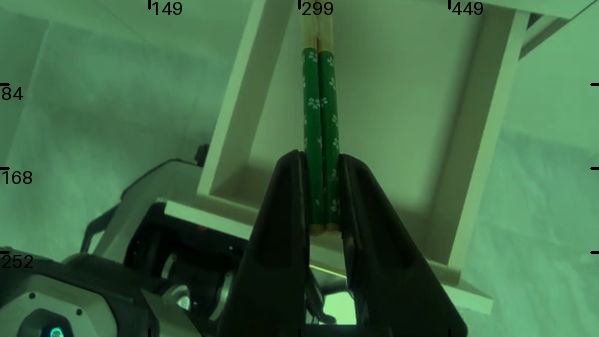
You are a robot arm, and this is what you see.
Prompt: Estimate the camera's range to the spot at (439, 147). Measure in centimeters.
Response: about 59.2 cm

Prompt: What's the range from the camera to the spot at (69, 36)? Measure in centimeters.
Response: about 108.0 cm

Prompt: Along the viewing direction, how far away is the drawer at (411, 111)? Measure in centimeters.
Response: about 59.7 cm

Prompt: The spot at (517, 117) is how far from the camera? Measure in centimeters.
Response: about 68.8 cm

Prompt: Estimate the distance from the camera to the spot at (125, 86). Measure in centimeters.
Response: about 105.3 cm

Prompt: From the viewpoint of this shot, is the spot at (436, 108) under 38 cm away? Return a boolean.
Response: false

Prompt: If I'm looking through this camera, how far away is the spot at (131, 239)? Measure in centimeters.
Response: about 76.4 cm

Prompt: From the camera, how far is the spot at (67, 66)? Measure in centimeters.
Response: about 108.4 cm

